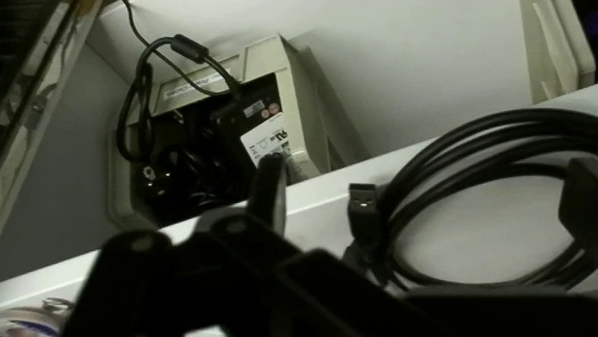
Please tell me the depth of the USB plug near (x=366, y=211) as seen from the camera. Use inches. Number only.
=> 9.4
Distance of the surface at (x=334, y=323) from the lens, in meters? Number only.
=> 0.081
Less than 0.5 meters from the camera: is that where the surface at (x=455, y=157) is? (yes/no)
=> Yes.
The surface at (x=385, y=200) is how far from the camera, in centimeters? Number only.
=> 24.4
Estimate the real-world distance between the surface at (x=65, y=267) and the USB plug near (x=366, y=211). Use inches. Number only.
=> 7.6
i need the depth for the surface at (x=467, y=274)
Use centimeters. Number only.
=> 31.1
